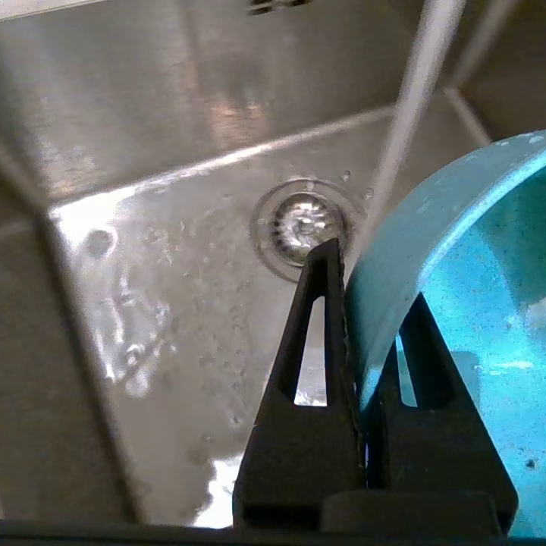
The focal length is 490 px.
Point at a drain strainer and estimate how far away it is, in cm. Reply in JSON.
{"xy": [305, 213], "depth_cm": 49.7}
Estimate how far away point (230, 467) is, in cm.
40.0
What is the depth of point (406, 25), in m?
0.428
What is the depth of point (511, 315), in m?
0.154
